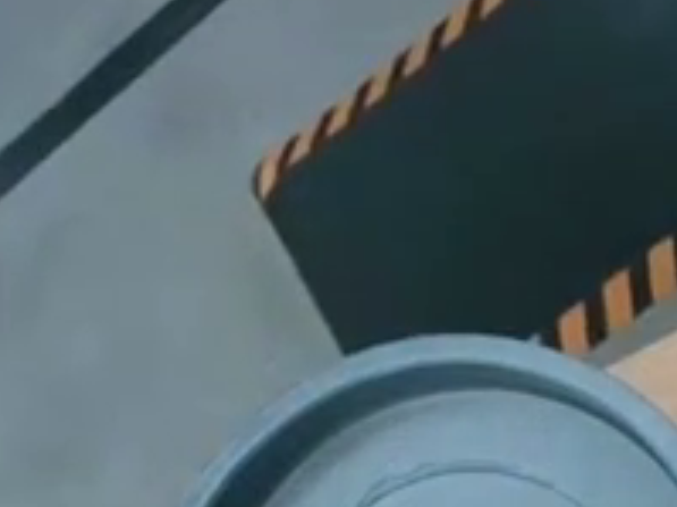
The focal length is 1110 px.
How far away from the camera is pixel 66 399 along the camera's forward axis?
1588 mm

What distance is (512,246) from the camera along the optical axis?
1299mm

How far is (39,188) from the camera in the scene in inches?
68.96

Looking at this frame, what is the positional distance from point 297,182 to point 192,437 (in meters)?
0.352

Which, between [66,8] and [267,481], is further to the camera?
[66,8]

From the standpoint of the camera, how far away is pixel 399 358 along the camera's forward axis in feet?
0.411

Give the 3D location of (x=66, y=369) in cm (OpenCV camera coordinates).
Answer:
(-35.4, 16.2, 160.7)

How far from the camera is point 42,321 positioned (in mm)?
1659

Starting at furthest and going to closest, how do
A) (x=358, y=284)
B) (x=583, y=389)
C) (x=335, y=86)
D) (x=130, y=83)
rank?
1. (x=130, y=83)
2. (x=335, y=86)
3. (x=358, y=284)
4. (x=583, y=389)

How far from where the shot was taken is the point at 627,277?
120.6 cm

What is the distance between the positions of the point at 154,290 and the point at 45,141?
34.1cm

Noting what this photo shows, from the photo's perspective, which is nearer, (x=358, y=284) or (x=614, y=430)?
(x=614, y=430)

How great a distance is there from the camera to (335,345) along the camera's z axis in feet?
4.591

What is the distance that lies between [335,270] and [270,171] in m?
0.187

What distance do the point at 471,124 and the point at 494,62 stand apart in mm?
84

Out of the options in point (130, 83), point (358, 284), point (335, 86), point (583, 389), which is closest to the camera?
point (583, 389)

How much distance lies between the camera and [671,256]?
118.7 centimetres

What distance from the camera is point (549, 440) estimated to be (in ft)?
0.390

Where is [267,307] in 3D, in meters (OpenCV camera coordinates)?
(-0.084, 0.072, 1.466)

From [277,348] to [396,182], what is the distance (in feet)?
0.840

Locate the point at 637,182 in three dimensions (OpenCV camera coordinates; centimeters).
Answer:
(33.8, -8.5, 124.2)

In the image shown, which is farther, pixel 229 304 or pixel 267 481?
pixel 229 304

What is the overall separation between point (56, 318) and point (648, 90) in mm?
869
